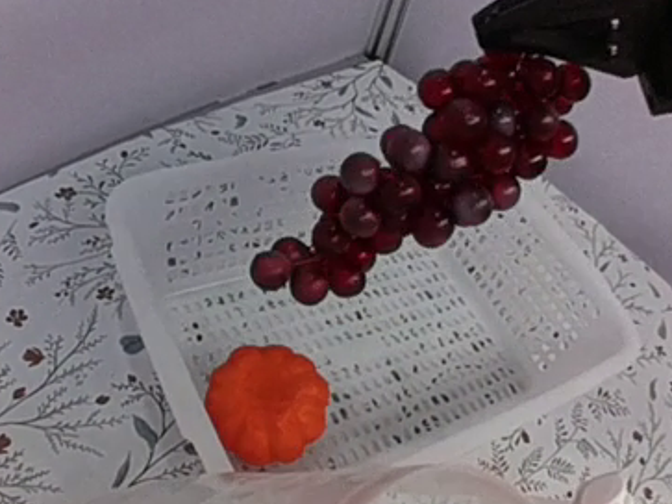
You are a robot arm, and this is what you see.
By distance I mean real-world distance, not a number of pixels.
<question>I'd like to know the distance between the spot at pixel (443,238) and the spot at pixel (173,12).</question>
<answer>~41.8 cm</answer>
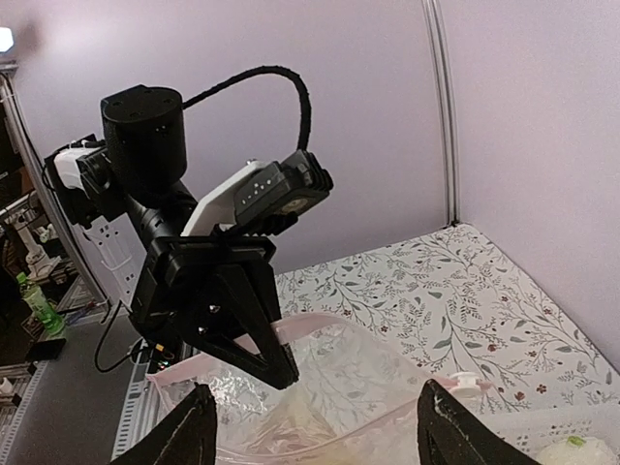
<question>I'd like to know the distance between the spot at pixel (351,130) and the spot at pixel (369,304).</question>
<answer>~39.3 cm</answer>
